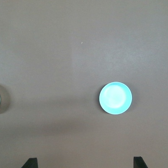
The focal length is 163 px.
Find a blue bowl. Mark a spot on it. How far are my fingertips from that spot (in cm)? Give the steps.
Where the fingertips would meet: pixel (85, 159), depth ≈ 16.4 cm
Blue bowl: pixel (115, 97), depth ≈ 62.0 cm
Forward = object depth - fingertip depth = 62.0 - 16.4 = 45.6 cm
Right of the fingertips ≈ 8.4 cm
Down from the fingertips ≈ -7.1 cm
Straight-line distance = √(forward² + right² + down²) = √(45.6² + 8.4² + (-7.1)²) = 46.9 cm
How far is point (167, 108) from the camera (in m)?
0.643
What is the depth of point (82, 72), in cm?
61.6
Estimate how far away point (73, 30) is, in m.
0.589
